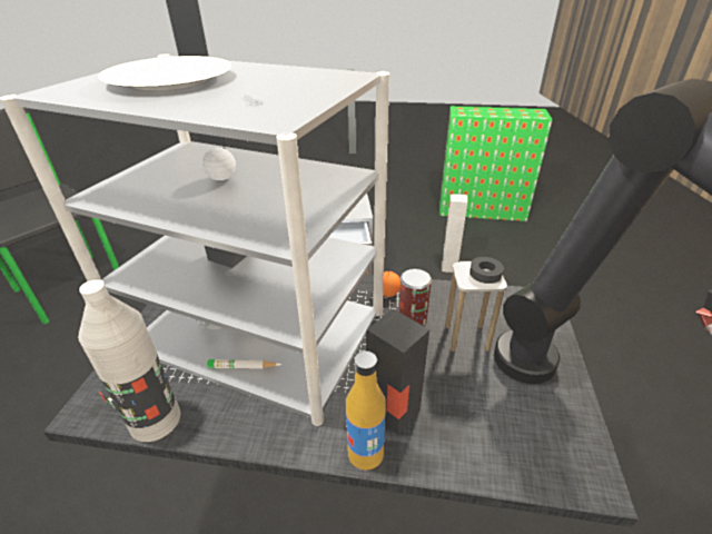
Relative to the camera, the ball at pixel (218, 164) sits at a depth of 75.1 cm.
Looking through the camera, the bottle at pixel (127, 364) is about 65.4 cm away.
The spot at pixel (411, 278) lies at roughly 92.3 cm from the camera.
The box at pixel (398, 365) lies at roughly 66.4 cm from the camera.
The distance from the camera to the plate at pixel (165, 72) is 71.8 cm.
